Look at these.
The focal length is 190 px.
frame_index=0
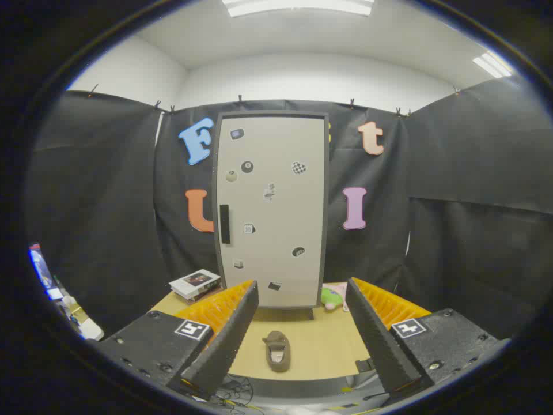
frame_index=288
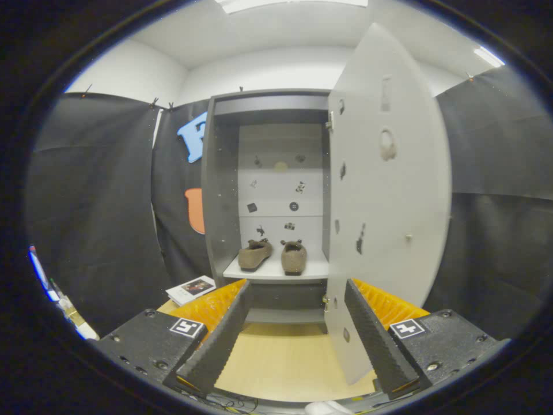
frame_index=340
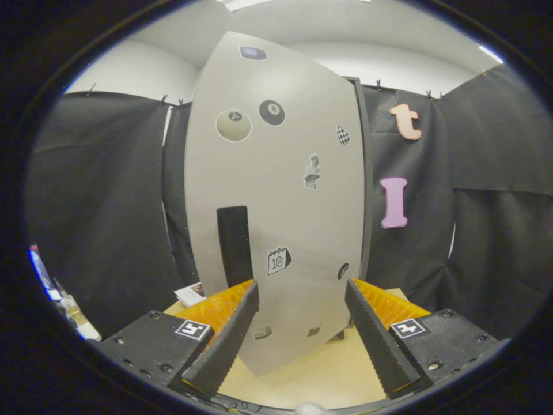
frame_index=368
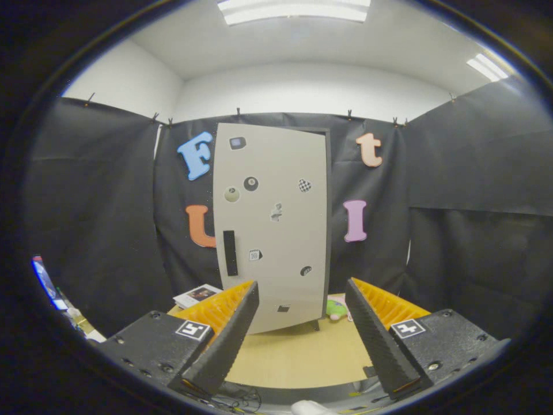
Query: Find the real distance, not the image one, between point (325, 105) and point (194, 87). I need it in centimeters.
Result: approx 128.9 centimetres
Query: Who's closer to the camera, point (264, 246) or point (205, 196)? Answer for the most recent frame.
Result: Point (264, 246).
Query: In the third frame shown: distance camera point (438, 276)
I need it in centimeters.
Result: The camera is 76.9 centimetres from point (438, 276).
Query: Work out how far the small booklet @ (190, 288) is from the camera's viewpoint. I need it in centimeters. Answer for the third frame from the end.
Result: About 75.1 centimetres from the camera.
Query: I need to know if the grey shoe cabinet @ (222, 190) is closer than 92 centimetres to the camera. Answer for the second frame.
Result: yes
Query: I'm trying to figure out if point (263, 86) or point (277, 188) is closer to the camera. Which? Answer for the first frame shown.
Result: Should be point (277, 188).
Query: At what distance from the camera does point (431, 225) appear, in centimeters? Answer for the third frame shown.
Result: The camera is 80.5 centimetres from point (431, 225).
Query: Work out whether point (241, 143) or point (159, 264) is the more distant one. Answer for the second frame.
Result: I think point (159, 264).
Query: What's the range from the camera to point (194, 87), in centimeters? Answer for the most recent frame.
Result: 129.7 centimetres, roughly.
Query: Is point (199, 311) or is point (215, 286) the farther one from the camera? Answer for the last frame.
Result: That's point (215, 286).
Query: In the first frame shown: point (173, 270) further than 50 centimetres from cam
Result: yes
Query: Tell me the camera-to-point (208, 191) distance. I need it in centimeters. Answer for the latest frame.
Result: Somewhere near 110.6 centimetres.
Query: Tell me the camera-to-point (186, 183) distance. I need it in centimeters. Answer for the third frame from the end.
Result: I'd say 101.2 centimetres.
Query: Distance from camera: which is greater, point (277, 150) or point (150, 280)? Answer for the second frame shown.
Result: point (150, 280)
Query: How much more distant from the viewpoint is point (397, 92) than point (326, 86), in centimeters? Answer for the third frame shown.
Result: Around 47.0 centimetres deeper.
